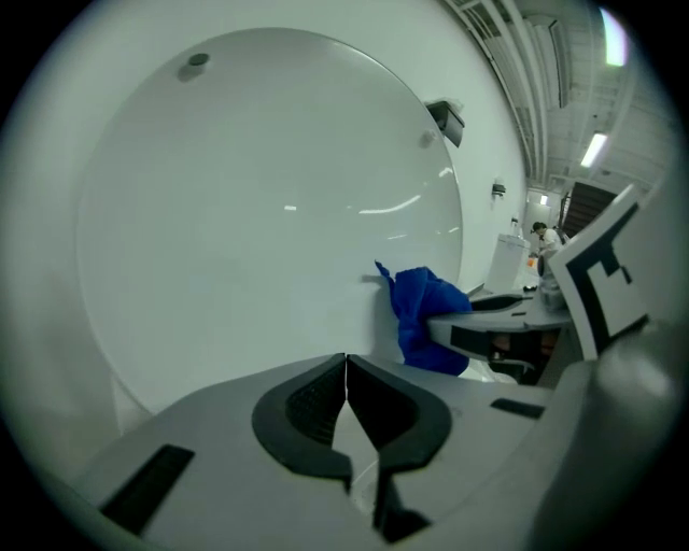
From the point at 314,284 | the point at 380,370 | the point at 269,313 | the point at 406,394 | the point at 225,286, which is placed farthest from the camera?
the point at 314,284

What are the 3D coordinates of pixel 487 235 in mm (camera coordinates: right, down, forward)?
(1259, -354, 1143)

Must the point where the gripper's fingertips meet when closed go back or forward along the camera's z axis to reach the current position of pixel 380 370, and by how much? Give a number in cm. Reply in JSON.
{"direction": "back", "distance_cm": 2.7}

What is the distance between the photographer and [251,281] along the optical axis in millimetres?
120

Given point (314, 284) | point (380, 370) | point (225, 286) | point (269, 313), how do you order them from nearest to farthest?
1. point (380, 370)
2. point (225, 286)
3. point (269, 313)
4. point (314, 284)

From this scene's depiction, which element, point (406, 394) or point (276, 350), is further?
point (276, 350)

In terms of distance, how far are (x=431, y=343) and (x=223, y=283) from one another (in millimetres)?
189

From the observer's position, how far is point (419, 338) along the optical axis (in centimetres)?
14.5

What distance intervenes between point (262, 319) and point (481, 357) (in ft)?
0.564

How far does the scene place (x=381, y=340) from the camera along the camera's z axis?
0.206 m

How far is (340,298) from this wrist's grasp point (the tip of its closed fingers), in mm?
69

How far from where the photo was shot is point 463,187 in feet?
2.396

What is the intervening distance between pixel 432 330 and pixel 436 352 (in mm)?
23

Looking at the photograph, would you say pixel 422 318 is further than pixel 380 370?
Yes

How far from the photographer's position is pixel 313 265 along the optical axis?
15.4 centimetres

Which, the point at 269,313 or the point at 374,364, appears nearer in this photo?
the point at 374,364

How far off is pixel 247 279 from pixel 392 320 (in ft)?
0.610

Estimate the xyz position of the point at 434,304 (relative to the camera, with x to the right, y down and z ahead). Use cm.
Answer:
(8.4, 2.7, 14.0)

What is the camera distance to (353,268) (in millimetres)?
182

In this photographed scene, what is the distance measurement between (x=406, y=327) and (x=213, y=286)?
171 mm

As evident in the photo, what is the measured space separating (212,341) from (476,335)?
19.2cm

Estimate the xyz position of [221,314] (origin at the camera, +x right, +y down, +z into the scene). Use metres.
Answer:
(-0.094, 0.030, 0.105)

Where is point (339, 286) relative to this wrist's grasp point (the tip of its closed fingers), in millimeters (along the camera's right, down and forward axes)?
(-13, -41, 61)

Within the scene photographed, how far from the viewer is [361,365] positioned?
0.304 feet

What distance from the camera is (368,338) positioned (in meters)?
0.193

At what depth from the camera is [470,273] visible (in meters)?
1.146

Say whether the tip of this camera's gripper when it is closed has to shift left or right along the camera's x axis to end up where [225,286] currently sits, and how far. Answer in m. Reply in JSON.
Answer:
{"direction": "left", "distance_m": 0.098}
